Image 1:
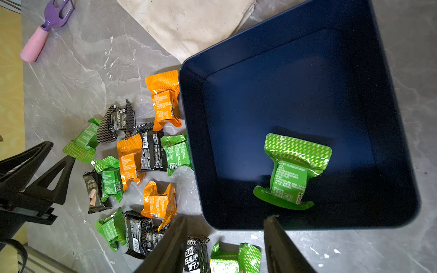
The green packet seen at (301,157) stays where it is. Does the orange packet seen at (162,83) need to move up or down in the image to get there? down
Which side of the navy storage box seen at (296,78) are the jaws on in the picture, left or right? left
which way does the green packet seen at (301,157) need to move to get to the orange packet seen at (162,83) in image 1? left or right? left
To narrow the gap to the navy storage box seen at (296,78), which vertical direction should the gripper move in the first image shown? up
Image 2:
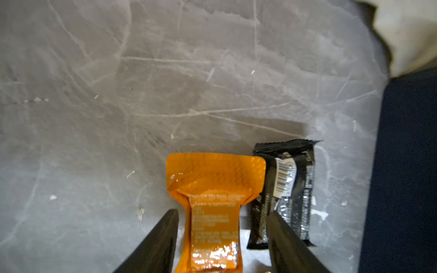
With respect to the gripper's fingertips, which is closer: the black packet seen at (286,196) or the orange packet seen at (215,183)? orange packet
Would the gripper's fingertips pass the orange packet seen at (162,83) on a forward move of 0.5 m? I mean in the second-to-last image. Yes.
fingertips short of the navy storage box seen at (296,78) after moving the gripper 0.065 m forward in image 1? Yes.
